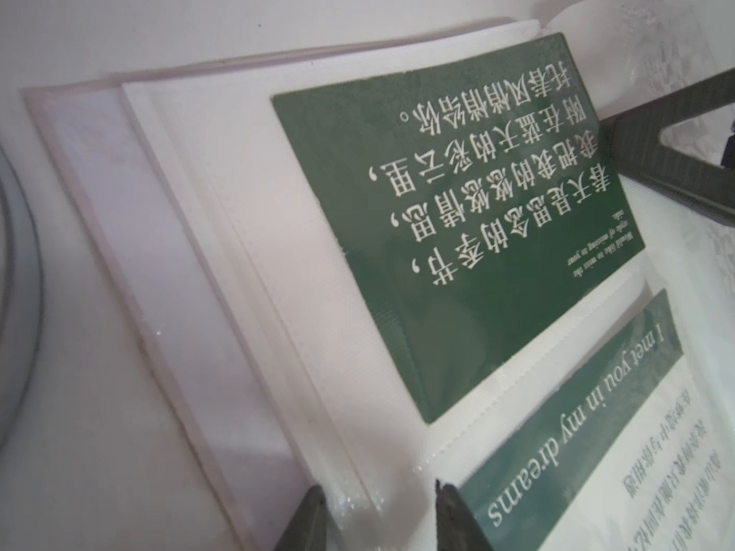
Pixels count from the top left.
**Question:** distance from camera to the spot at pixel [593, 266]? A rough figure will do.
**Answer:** Approximately 0.17 meters.

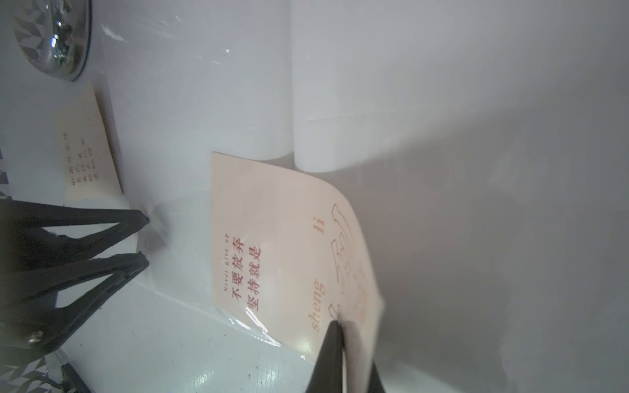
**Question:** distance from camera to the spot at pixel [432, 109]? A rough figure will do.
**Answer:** Approximately 0.09 meters.

